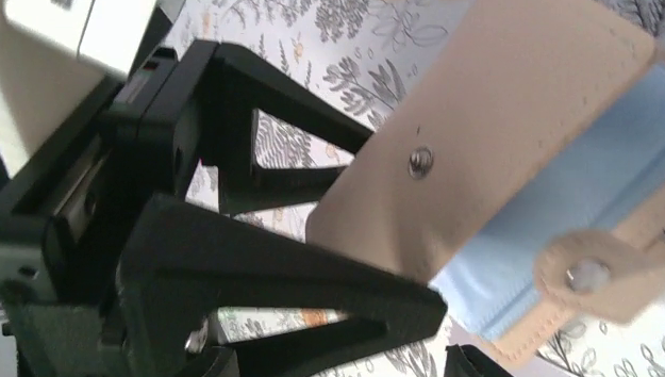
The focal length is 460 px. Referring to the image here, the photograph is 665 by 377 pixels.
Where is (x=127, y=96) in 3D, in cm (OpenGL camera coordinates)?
(-5.5, 2.5, -12.4)

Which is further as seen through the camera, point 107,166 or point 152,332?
point 107,166

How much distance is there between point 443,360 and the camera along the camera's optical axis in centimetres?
19.4

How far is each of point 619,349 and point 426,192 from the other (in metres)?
0.082

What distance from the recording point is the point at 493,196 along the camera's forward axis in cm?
10.2

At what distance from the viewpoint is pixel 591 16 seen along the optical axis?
9.7 cm

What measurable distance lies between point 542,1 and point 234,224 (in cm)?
8.9

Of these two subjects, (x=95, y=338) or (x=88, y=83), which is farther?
(x=88, y=83)

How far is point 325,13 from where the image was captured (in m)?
0.269

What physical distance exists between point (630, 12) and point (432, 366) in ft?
0.502

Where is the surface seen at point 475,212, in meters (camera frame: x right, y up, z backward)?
(0.033, -0.006, -0.105)

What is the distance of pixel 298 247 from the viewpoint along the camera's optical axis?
0.104m

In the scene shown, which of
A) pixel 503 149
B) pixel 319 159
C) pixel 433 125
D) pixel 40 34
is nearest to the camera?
pixel 40 34

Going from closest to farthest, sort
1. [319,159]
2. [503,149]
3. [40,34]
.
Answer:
1. [40,34]
2. [503,149]
3. [319,159]

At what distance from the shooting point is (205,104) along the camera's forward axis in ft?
0.500

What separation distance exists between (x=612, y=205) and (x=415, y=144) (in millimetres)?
51

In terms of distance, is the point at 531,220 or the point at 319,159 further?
the point at 319,159

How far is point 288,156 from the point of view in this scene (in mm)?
303

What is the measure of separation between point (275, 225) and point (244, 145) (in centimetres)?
15.6

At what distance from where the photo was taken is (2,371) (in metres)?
0.333

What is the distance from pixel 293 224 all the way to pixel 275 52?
0.118m

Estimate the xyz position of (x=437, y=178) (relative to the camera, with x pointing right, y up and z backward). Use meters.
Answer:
(0.027, 0.003, -0.117)

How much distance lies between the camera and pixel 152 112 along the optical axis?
118 millimetres
